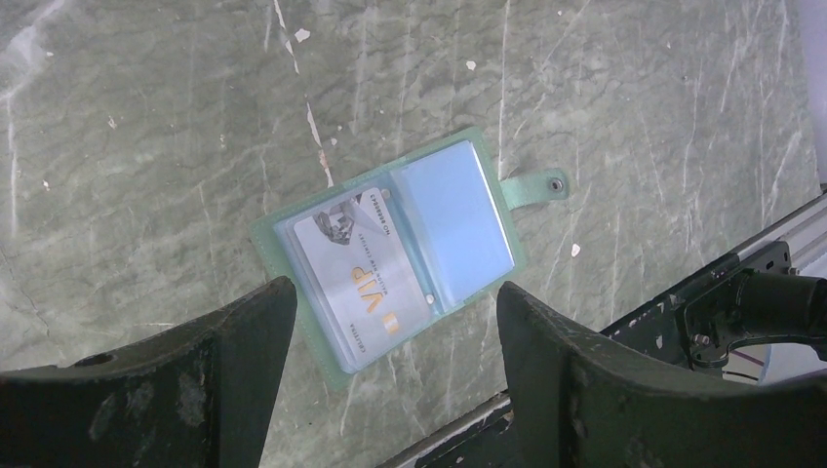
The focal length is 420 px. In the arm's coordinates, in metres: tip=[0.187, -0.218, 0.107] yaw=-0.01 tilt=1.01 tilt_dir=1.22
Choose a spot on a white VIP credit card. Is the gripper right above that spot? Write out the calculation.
White VIP credit card: at (348, 234)
Spot straight below the gripper: (325, 273)
Gap right in the image ≈ 0.013 m
Gap up in the image ≈ 0.021 m
Image right, in the arm's axes = (cos(yaw), sin(yaw)) = (cos(-0.01), sin(-0.01)) = (1.000, -0.010)
Image up, in the arm's axes = (-sin(yaw), cos(yaw)) = (0.010, 1.000)
Move = gap right * image right + gap up * image up = 0.013 * (1.000, -0.010) + 0.021 * (0.010, 1.000) = (0.013, 0.021) m
New position = tip + move = (0.187, -0.218) + (0.013, 0.021) = (0.200, -0.197) m
Length of the move = sqrt(0.013^2 + 0.021^2) = 0.025 m
Lined up (within 0.02 m)? 0.025 >= 0.02, so no
